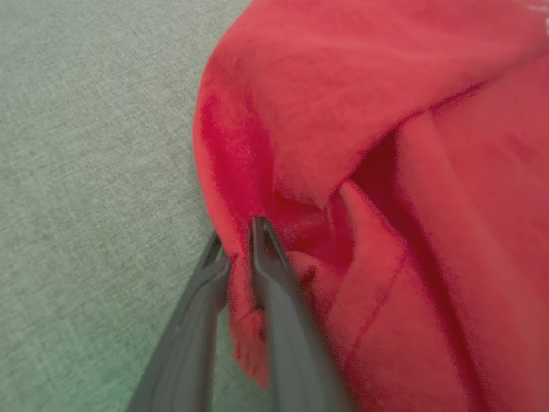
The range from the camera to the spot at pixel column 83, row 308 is 86 mm.
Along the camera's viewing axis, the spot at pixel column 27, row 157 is 105 mm out.
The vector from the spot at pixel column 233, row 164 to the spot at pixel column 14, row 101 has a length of 114 mm.
